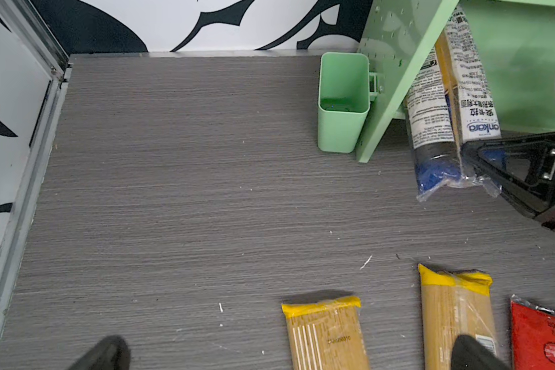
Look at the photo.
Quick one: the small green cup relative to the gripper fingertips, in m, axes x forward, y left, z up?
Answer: (0.382, -0.080, 0.168)
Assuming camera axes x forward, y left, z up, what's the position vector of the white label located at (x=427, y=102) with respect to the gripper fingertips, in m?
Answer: (0.260, -0.151, 0.114)
